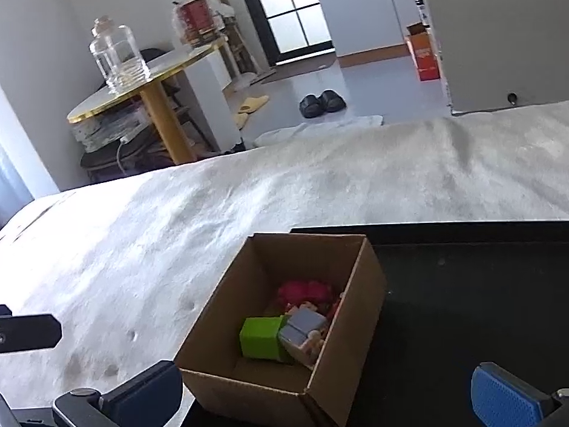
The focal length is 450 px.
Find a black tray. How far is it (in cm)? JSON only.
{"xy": [509, 295], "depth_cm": 45.4}
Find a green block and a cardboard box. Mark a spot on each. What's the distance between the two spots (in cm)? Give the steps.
Green block: at (260, 331), depth ≈ 45.4 cm
Cardboard box: at (287, 397), depth ≈ 33.9 cm
Gap across the image ≈ 4.9 cm
Depth gap = 45.4 − 33.9 = 11.5 cm
Distance = √(gap across the image² + depth gap²) = √(4.9² + 11.5²) = 12.5 cm
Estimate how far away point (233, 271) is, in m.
0.48
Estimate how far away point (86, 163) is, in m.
1.67
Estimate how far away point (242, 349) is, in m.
0.46
